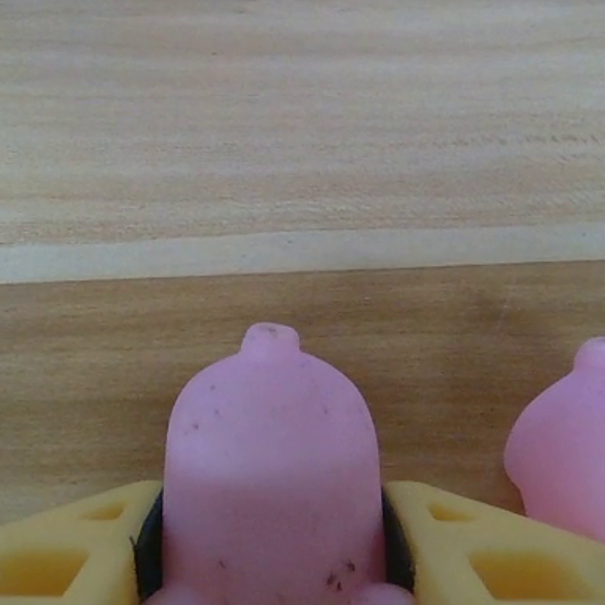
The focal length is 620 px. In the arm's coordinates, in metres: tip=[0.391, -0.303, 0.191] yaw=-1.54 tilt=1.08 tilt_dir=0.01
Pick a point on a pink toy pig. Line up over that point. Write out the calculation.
Pink toy pig: at (274, 541)
Spot straight below the gripper: (276, 473)
Offset right in the image ~ -0.001 m
Offset up in the image ~ -0.012 m
Image right, in the arm's axes = (cos(yaw), sin(yaw)) = (cos(-1.54), sin(-1.54)) = (0.031, -1.000)
Image up, in the arm's axes = (-sin(yaw), cos(yaw)) = (1.000, 0.031)
Move = offset right * image right + offset up * image up = -0.001 * (0.031, -1.000) + (-0.012) * (1.000, 0.031) = (-0.012, 0.001) m
Target = tip + move = (0.391, -0.303) + (-0.012, 0.001) = (0.379, -0.302) m
Distance to move = sqrt((-0.012)**2 + 0.001**2) = 0.012 m
Already lined up (within 0.02 m)? 0.012 < 0.02, so yes
